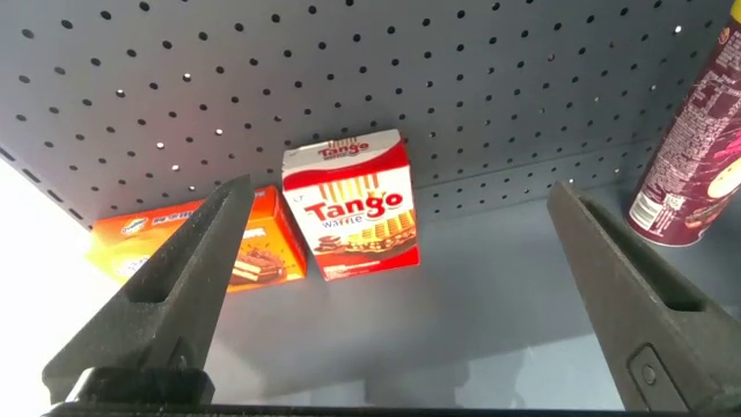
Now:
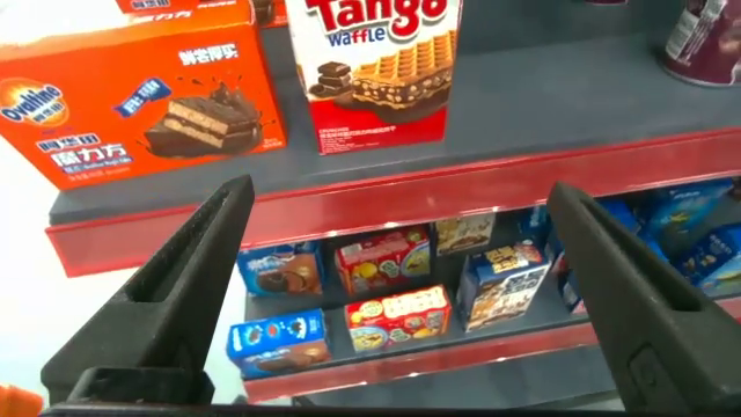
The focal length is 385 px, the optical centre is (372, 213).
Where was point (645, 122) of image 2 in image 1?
out of view
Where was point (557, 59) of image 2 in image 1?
hidden
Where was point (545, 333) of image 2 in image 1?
out of view
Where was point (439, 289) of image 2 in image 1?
out of view
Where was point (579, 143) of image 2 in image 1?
out of view
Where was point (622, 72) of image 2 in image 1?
hidden
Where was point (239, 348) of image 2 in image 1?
out of view
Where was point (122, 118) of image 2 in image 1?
out of view
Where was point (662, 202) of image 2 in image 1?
out of view
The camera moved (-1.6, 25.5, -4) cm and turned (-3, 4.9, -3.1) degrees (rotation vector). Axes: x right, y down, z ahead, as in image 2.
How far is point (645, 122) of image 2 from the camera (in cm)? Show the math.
Same point in image 1: out of view, so can't triangulate
Depth by eye ~ 30.2 cm
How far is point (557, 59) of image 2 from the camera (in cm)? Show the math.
Same point in image 1: hidden, so can't triangulate
Depth by eye ~ 36.6 cm
